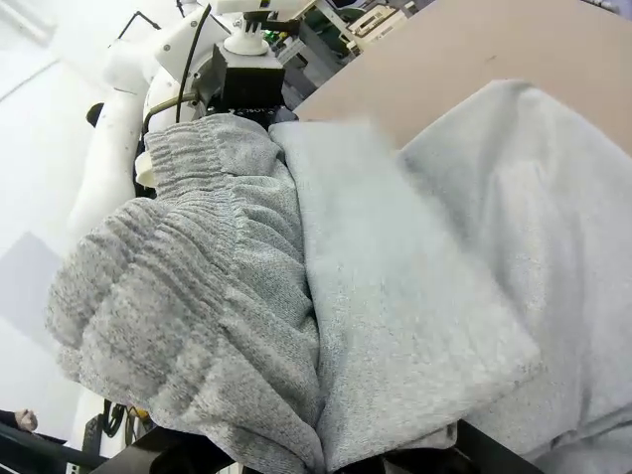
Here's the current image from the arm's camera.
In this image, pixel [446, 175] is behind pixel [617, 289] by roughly 16 centimeters.
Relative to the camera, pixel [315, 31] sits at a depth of 229 centimeters.
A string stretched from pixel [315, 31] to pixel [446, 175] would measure 242 centimeters.
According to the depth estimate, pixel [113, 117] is 68 centimeters from the camera.
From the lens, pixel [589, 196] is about 21 centimeters away.
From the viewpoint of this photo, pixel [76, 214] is 58 centimeters away.
